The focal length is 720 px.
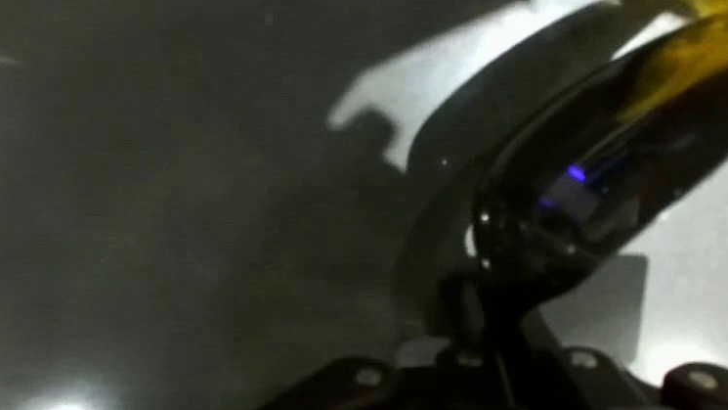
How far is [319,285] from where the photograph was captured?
172mm

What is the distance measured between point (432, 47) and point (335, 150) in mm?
31

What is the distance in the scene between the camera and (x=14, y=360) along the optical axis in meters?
0.18

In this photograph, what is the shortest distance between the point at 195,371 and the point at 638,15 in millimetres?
132

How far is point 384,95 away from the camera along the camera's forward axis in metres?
0.16

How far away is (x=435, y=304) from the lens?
173mm

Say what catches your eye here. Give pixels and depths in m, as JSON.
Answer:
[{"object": "shiny black spoon", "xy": [663, 138], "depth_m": 0.116}]

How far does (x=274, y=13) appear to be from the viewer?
0.16 m

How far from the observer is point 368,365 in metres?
0.12

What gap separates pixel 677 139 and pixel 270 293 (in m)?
0.10

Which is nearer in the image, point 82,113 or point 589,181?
point 589,181

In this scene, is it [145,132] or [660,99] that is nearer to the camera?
[660,99]

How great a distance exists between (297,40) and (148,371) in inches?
3.49

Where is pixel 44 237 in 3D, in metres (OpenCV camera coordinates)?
(-0.076, 0.008, 0.169)

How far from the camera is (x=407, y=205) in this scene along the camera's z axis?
6.59 inches

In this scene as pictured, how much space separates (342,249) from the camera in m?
0.17

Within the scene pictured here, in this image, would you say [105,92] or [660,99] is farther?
[105,92]

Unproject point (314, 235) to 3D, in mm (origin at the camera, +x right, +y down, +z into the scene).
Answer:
(-12, 7, 169)
